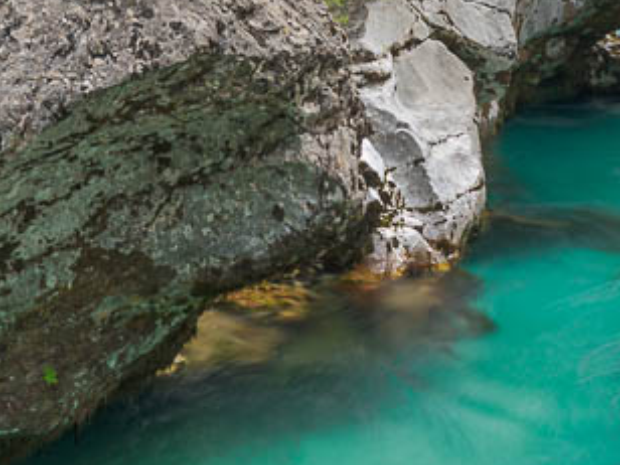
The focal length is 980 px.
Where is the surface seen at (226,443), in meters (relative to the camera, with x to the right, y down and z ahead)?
(-0.57, 1.45, 6.66)

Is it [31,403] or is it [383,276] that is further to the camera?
[383,276]

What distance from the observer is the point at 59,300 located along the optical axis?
5.43 metres

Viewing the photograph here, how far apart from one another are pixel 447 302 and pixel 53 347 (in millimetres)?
4243

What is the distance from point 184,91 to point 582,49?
1324 cm

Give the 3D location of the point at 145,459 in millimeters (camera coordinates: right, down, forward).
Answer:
(-1084, 1515, 6496)

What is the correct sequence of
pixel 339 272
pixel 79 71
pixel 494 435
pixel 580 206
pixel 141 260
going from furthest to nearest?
pixel 580 206, pixel 339 272, pixel 494 435, pixel 141 260, pixel 79 71

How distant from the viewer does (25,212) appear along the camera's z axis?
15.9 ft

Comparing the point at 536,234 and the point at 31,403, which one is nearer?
the point at 31,403

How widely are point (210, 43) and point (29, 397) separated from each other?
8.23 ft

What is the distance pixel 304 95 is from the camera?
5170 mm

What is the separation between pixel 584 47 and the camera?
16.7 metres

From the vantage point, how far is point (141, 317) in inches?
236

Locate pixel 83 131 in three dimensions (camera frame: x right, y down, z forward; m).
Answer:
(-1.01, -0.44, 4.65)

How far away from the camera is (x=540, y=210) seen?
1183cm

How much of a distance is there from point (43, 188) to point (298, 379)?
3.24 meters

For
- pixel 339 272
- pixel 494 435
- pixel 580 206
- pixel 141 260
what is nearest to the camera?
pixel 141 260

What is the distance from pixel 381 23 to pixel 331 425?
5.12 m

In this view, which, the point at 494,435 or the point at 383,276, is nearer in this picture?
the point at 494,435

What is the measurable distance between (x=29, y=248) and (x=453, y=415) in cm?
341

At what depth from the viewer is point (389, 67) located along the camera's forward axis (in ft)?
33.4

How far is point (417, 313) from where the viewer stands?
28.7 ft

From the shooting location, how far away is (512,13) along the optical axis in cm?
1204
